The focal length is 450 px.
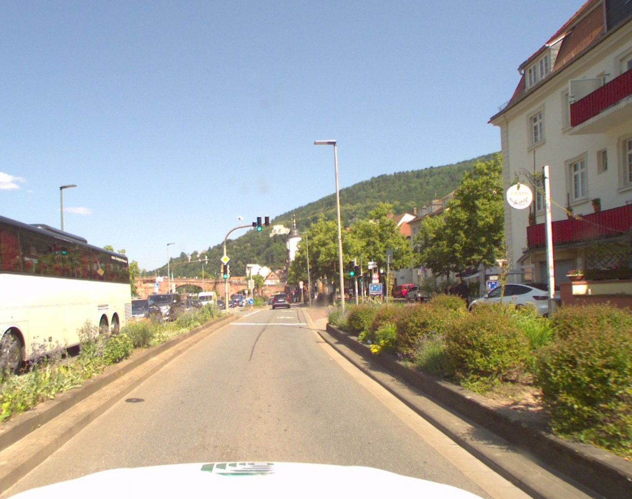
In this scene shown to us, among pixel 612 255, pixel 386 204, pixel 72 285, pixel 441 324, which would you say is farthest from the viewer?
pixel 386 204

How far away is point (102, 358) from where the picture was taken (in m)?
6.86

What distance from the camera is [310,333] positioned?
16.4m

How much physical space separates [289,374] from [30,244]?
23.9 ft

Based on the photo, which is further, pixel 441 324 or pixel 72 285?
pixel 72 285

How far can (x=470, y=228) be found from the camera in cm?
4172

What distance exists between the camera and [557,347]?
168 inches

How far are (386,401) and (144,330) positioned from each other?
6.99 metres

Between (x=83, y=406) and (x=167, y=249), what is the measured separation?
41722mm

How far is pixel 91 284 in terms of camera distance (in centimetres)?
1301

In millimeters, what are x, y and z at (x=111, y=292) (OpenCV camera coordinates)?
(-7329, 1493, 14890)

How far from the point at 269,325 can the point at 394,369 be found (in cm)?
1263

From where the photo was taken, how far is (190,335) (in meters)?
13.7

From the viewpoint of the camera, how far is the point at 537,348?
163 inches

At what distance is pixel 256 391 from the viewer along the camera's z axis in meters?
6.74

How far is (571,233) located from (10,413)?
778 inches

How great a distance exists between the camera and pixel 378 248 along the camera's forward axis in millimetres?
47056

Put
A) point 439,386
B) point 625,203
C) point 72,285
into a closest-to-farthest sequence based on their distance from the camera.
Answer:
point 439,386 → point 72,285 → point 625,203

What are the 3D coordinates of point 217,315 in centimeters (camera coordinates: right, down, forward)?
(-513, 330, 2213)

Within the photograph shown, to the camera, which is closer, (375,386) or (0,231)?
(375,386)

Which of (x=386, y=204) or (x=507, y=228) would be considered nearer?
(x=507, y=228)

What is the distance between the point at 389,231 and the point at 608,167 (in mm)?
27525

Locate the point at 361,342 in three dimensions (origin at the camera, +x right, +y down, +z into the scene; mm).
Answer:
(959, 2139, 10617)
